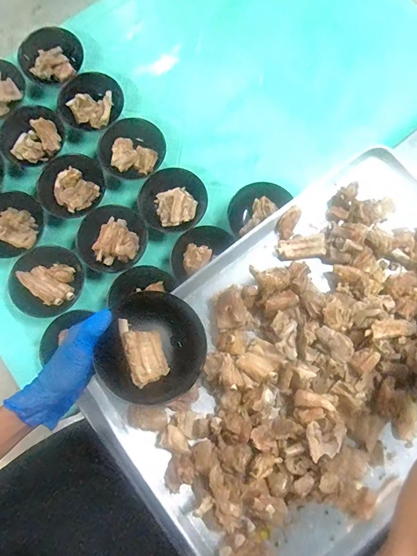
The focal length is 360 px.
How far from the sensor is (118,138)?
77.2 cm

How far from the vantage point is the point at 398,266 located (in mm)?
610

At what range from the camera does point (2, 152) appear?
78.3cm

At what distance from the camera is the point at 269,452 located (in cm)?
52.2

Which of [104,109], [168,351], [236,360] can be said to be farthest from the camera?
[104,109]

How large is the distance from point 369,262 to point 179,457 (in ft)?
1.42

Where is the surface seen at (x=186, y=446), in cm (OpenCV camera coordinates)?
(-3.4, 25.6, 54.9)

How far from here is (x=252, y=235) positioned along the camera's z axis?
0.62 m

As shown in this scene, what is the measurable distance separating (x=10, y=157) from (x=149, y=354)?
57.9cm

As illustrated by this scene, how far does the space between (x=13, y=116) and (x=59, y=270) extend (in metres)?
0.36

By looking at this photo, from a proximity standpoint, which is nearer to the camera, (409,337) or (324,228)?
(409,337)

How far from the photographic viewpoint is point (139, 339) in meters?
0.47

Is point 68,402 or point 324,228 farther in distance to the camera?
point 324,228

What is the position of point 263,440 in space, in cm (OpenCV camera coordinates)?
(8.1, 23.6, 52.6)

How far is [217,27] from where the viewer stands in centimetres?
87.7

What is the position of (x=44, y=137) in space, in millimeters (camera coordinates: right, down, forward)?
(-364, -311, 801)

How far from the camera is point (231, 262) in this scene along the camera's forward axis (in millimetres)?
622

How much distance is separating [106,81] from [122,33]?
0.552 ft

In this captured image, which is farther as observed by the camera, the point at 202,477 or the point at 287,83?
the point at 287,83

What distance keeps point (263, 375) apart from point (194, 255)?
28.3 centimetres

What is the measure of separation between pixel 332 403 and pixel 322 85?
684 mm

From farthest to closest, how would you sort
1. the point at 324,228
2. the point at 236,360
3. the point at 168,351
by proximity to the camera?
the point at 324,228 → the point at 236,360 → the point at 168,351

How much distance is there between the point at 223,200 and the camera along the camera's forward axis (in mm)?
775
